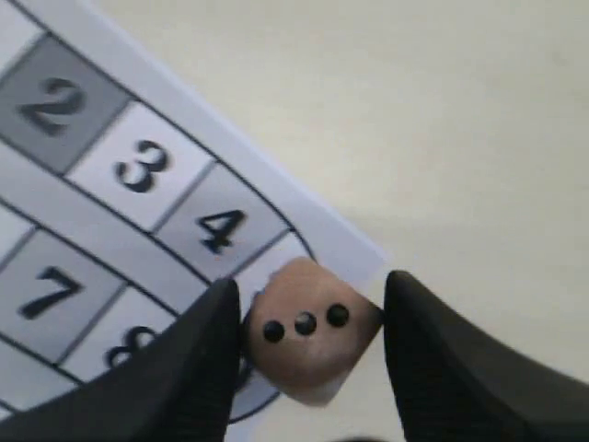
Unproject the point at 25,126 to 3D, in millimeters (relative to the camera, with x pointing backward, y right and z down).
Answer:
(-193, -113, -32)

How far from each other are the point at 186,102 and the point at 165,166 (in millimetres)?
31

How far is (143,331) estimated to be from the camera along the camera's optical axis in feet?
0.674

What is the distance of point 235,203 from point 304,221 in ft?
0.115

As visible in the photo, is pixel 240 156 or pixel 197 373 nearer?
pixel 197 373

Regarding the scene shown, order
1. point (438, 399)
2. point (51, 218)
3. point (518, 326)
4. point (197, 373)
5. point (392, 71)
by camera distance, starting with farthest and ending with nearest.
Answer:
point (518, 326) > point (392, 71) > point (51, 218) > point (197, 373) > point (438, 399)

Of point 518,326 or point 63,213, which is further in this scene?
point 518,326

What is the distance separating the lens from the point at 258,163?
0.713 ft

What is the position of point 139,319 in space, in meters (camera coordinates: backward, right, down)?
(-0.205, -0.069, 0.053)

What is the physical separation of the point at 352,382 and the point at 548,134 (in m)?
0.244

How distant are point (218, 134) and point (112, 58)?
5.6cm

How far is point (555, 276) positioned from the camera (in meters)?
0.262

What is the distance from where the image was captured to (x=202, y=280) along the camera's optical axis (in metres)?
0.212

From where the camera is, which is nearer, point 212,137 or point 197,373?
point 197,373

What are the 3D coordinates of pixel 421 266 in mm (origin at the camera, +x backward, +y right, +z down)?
(-240, 67, 34)

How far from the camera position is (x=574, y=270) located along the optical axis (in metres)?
0.265

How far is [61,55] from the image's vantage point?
0.644 feet

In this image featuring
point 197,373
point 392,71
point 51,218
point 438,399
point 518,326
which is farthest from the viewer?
point 518,326

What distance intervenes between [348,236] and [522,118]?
0.120 metres

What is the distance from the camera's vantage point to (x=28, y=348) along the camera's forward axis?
0.636 ft

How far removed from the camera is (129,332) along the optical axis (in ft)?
0.669

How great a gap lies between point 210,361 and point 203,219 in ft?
0.414

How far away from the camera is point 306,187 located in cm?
22.4
